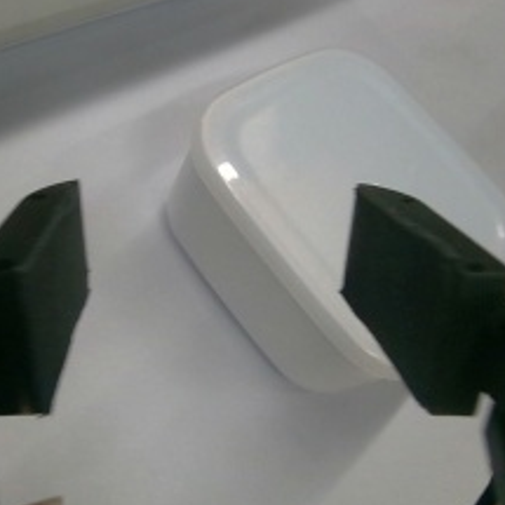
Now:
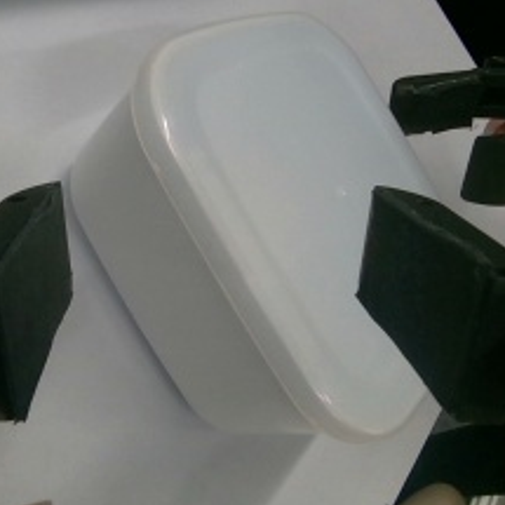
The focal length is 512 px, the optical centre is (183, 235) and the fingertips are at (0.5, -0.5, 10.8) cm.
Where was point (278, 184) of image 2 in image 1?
[315, 189]
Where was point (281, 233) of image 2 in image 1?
[321, 227]
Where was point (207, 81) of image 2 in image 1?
[246, 120]
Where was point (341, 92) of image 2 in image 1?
[377, 106]
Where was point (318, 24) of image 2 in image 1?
[350, 53]
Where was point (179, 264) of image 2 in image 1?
[246, 260]
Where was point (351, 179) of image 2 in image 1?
[391, 178]
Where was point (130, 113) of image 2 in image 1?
[192, 155]
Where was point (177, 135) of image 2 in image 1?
[225, 164]
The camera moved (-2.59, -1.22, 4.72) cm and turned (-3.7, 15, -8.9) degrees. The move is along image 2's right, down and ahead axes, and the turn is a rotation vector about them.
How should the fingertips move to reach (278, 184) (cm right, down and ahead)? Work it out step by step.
Same point in image 1: (315, 189)
Lens distortion: small
With the camera's turn undone = (315, 189) rotated by (3.7, -15, 8.9) degrees = (187, 168)
Parallax in x = 187 − 278 = -91 px
Pixels from centre = 187 − 183 = 4 px
Depth = (focal length × move right − pixels from centre × move ahead) ÷ parallax = (512 × (-2.59) − 4 × 4.72) ÷ (-91) = (-1326.08 − 18.88) ÷ (-91) = -1344.96 ÷ (-91) = 14.8 cm
Right of the camera = (x − centre x) × depth ÷ focal length = (278 − 183) × 14.8 ÷ 512 = 2.7 cm
Down from the camera = (y − centre y) × depth ÷ focal length = (184 − 235) × 14.8 ÷ 512 = -1.5 cm
Offset = (right, down, depth) − fingertips = (2.7, -1.5, 14.8) − (0.5, -0.5, 10.8) = (2.2, -1.0, 4.0) cm
If I closed now, would that point be between the fingertips? no
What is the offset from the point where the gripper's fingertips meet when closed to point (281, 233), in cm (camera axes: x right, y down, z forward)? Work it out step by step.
Same point in image 1: (321, 227)
Lens distortion: small
With the camera's turn undone = (321, 227) rotated by (3.7, -15, 8.9) degrees = (186, 205)
Parallax in x = 186 − 281 = -95 px
Pixels from centre = 186 − 183 = 3 px
Depth = (focal length × move right − pixels from centre × move ahead) ÷ parallax = (512 × (-2.59) − 3 × 4.72) ÷ (-95) = (-1326.08 − 14.16) ÷ (-95) = -1340.24 ÷ (-95) = 14.1 cm
Right of the camera = (x − centre x) × depth ÷ focal length = (281 − 183) × 14.1 ÷ 512 = 2.7 cm
Down from the camera = (y − centre y) × depth ÷ focal length = (233 − 235) × 14.1 ÷ 512 = -0.1 cm
Offset = (right, down, depth) − fingertips = (2.7, -0.1, 14.1) − (0.5, -0.5, 10.8) = (2.2, 0.4, 3.3) cm
If I closed now, would that point be between the fingertips? no
